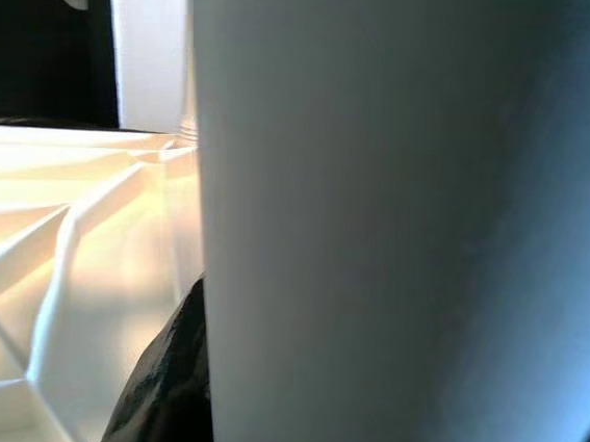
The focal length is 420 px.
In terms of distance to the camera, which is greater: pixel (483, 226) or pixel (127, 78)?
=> It would be pixel (127, 78).
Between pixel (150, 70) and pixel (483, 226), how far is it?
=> About 54.9 centimeters, straight-line.
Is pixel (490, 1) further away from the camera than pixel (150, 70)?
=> no
